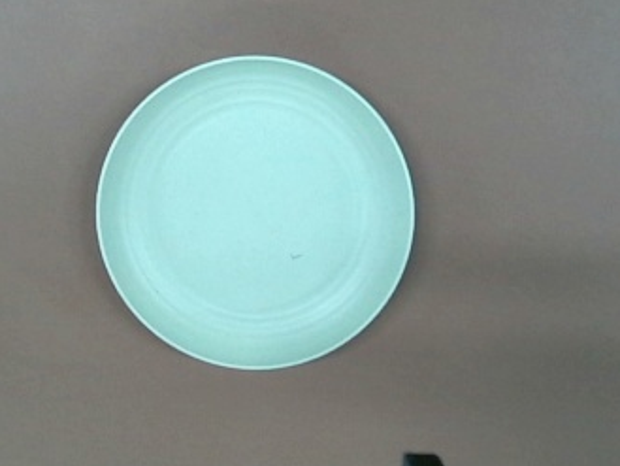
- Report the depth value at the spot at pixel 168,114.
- Around 515 mm.
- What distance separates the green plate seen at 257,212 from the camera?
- That's 541 mm.
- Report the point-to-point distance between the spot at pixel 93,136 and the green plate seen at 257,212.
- roughly 135 mm
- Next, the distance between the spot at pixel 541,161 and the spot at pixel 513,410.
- Straight line: 193 mm.
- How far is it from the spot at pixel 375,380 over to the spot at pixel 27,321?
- Best guess: 275 mm.
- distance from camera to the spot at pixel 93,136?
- It's about 530 mm away.
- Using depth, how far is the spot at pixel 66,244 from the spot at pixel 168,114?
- Roughly 130 mm.
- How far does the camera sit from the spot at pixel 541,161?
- Roughly 548 mm.
